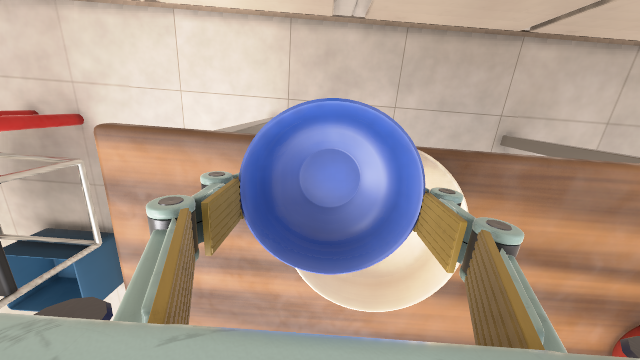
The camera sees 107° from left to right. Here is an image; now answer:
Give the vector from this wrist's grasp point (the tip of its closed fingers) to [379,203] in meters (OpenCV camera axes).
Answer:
(0.043, 0.010, 0.005)

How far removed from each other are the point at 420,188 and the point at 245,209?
12.3 cm

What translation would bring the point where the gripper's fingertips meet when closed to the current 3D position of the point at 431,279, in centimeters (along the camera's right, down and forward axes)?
(10.3, 8.9, 3.9)

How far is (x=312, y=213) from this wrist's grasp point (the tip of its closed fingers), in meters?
0.029

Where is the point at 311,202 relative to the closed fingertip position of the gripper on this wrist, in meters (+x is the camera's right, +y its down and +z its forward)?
(-0.015, 0.010, 0.016)

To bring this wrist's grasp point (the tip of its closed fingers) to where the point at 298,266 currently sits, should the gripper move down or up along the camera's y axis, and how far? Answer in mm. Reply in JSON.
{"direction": "down", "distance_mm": 56}

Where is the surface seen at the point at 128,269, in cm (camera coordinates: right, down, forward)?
(-24.9, 11.6, 31.2)

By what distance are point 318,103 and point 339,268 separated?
123 millimetres

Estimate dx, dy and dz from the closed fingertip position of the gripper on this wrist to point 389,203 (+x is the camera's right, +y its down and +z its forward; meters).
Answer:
(0.050, 0.010, -0.001)

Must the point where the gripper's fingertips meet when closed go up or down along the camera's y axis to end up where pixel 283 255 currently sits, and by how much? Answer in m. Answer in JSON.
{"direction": "down", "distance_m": 0.048}

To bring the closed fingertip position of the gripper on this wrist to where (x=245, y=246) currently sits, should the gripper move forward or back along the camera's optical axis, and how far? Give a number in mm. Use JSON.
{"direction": "forward", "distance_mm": 99}

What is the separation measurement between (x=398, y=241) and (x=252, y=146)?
12.4cm

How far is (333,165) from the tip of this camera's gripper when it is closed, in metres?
0.023

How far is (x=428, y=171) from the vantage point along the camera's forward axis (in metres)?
0.225

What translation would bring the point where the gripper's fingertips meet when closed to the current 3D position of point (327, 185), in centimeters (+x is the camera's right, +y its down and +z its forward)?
(-0.1, -0.5, 1.1)

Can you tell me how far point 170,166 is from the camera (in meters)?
0.270

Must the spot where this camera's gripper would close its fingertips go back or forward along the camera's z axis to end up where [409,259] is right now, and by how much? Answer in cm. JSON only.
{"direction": "forward", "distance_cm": 6.5}

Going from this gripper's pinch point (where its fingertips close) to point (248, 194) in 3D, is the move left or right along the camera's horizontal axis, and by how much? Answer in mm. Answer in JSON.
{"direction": "left", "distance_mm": 59}

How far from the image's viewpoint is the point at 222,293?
321mm

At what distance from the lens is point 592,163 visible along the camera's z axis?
10.44 inches
